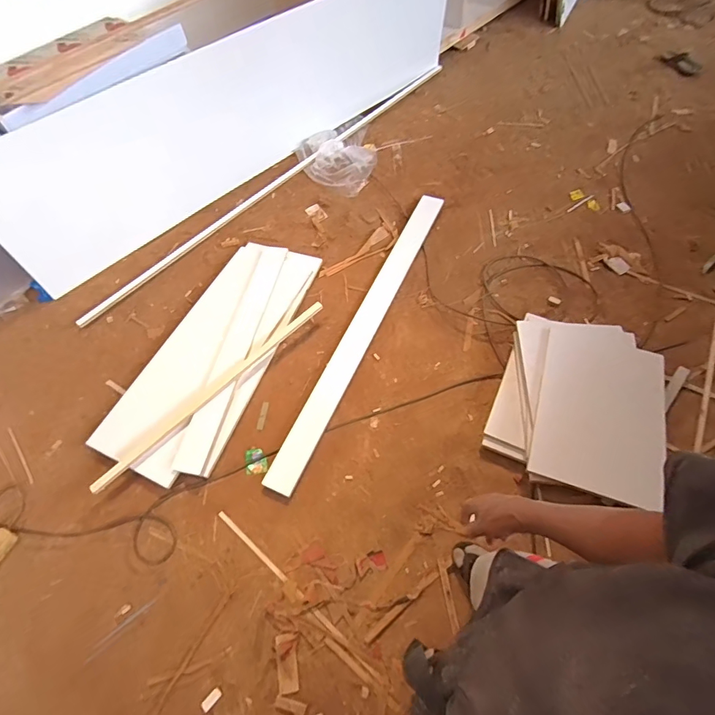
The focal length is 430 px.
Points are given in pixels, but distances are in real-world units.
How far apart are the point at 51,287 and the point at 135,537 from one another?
3.677 feet

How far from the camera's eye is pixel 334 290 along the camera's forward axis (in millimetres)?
1731

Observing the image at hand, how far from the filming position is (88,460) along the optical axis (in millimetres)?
1461

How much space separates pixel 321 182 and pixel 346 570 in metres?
1.64

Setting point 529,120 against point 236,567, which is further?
point 529,120

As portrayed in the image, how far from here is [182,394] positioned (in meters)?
1.52

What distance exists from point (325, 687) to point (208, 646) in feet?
1.11

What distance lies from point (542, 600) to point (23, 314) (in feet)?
6.84

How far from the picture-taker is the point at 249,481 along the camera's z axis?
1390mm

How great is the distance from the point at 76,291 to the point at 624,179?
2514mm

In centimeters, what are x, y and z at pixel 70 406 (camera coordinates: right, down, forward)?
(-103.7, 17.7, 156.3)

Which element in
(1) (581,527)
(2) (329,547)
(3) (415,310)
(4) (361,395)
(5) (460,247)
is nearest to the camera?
(1) (581,527)

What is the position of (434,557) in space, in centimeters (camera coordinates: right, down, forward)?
(21.8, 56.8, 124.7)

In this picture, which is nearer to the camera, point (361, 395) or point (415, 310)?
point (361, 395)

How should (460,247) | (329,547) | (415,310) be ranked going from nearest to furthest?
(329,547)
(415,310)
(460,247)

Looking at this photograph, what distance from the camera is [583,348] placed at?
1.51m

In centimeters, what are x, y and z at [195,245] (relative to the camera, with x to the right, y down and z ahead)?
(-70.8, -48.7, 188.0)

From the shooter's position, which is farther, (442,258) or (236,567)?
(442,258)

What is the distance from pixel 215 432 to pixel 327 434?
0.37 meters

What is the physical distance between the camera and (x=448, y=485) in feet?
4.44

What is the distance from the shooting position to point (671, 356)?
4.977ft

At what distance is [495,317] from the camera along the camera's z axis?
5.486 ft

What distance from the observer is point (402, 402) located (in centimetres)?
148.5
